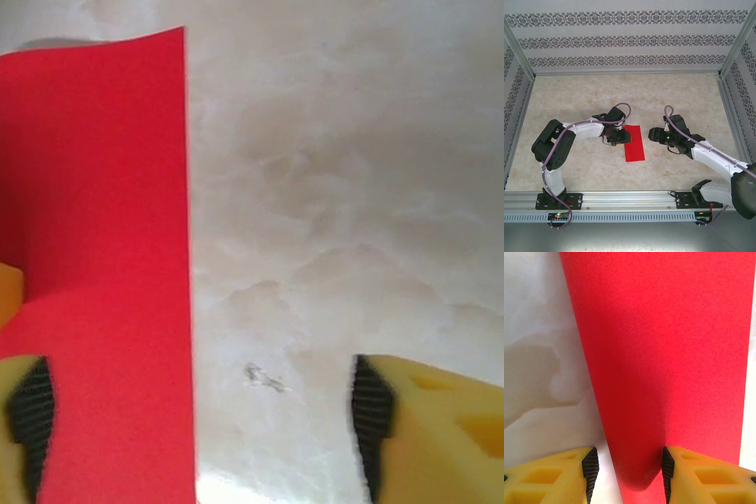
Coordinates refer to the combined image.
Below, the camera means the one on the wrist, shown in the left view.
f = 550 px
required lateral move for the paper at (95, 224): left
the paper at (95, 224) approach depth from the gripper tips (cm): 12.0
